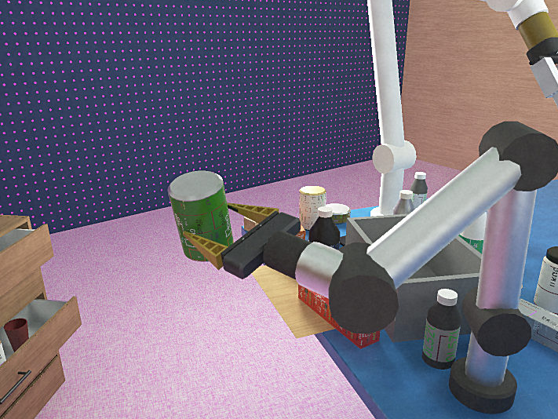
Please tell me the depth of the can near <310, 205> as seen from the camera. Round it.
The depth is 126 cm.
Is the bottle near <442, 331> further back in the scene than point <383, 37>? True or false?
false
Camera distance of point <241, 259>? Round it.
55 cm or so.
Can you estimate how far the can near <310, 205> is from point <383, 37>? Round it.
Best guess: 47 cm.
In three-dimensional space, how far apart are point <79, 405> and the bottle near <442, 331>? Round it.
155 cm
